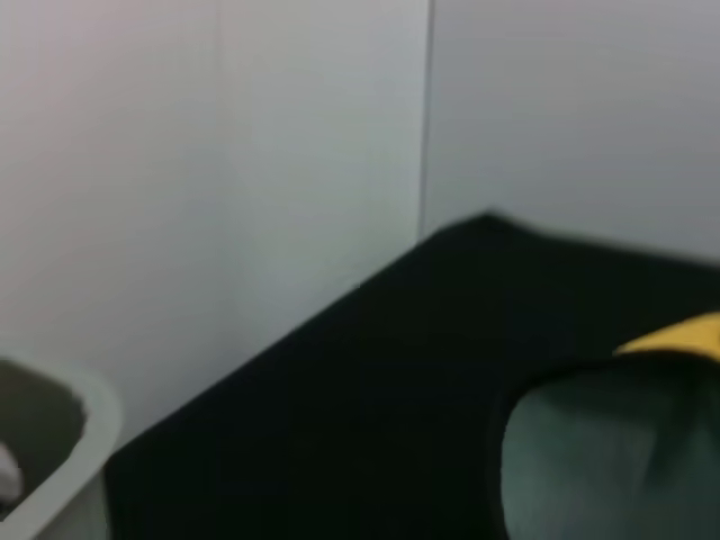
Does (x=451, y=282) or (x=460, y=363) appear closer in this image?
(x=460, y=363)

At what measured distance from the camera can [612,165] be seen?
886 mm

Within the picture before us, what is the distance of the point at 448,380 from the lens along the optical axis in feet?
1.952

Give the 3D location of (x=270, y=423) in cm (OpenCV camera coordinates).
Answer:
(-6.3, 11.6, 52.7)

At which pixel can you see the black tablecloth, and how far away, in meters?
[371,383], 0.587 meters

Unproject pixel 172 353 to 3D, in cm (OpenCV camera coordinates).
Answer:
(-15.9, 7.1, 60.7)

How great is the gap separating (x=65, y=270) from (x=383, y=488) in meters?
0.270

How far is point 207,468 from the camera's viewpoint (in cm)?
47.7

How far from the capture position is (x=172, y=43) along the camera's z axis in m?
0.545

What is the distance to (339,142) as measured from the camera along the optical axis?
788 mm

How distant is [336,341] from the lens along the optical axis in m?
0.659

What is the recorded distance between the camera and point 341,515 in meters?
0.435

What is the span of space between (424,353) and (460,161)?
0.398m

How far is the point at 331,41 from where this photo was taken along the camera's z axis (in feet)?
2.421

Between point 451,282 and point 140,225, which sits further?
point 451,282

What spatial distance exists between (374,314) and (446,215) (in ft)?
1.049

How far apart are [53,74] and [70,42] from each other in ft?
0.086

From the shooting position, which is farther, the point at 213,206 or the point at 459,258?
the point at 459,258

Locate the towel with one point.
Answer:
[596, 450]
